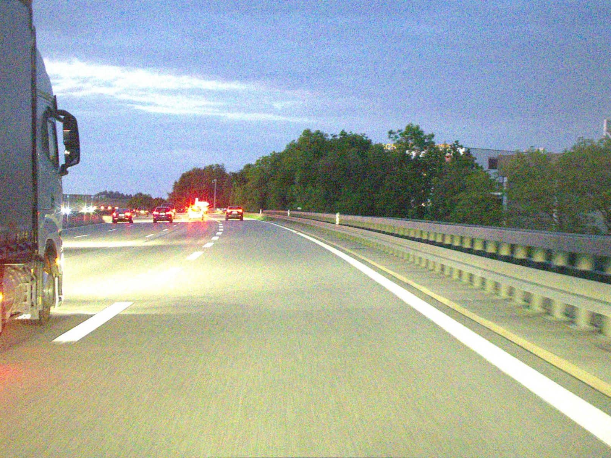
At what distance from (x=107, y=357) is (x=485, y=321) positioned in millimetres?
5598

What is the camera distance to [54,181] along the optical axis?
16.5m

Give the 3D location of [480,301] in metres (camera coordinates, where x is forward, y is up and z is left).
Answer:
(18.62, -1.02, -2.50)

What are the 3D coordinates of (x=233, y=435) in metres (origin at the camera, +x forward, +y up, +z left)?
(8.46, -1.32, 0.46)

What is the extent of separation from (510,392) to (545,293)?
24.9ft

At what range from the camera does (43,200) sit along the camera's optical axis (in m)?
15.7

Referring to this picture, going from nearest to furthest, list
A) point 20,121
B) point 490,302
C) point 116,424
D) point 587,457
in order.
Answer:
point 587,457 < point 116,424 < point 20,121 < point 490,302

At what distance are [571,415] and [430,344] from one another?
4779 millimetres

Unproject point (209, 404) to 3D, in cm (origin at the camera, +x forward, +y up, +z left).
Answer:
(980, -131, 72)

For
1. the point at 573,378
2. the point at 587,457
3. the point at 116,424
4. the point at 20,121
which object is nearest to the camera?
the point at 587,457

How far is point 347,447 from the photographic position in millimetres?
8108

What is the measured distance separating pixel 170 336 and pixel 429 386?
4.81 meters

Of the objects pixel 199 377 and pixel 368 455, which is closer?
pixel 368 455

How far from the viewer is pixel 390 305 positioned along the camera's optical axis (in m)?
19.2

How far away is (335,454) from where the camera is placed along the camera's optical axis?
782cm

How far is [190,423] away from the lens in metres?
8.93

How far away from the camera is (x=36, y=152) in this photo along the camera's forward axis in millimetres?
15464

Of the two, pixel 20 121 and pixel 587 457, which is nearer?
pixel 587 457

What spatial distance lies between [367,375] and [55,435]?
3.59 metres

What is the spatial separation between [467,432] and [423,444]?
1.66 feet

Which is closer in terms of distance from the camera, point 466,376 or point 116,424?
point 116,424

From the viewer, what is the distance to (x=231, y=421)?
9.02 metres

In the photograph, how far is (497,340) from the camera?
14.3m
